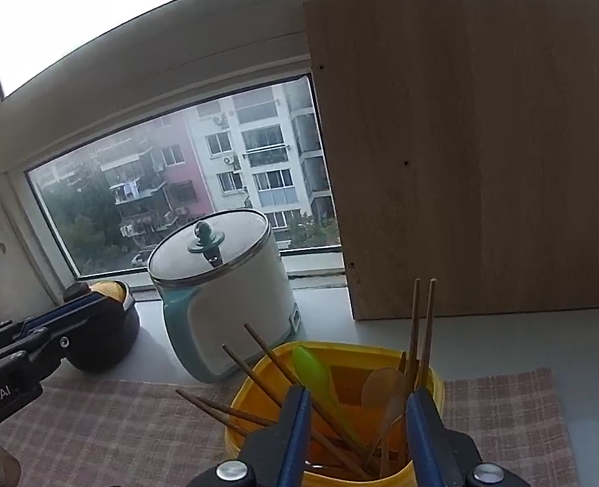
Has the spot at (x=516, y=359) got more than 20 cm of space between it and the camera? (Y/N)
Y
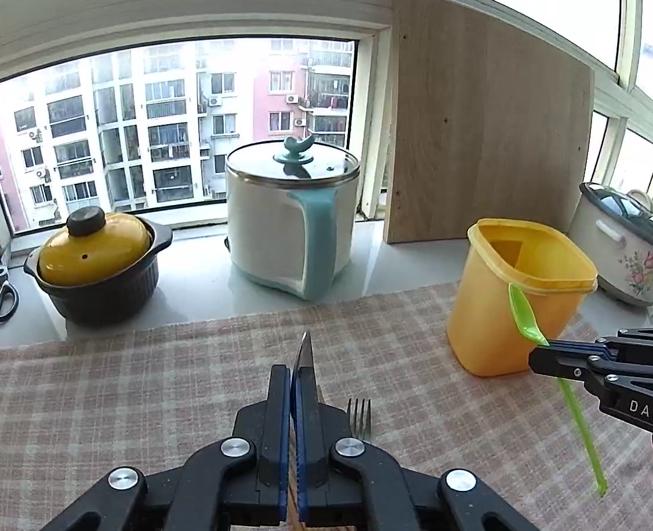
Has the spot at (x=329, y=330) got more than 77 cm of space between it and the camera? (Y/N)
N
